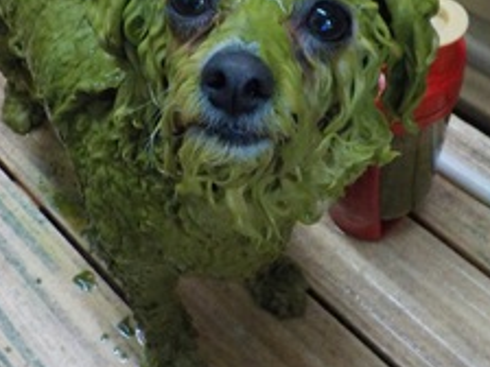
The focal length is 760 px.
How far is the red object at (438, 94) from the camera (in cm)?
59.5
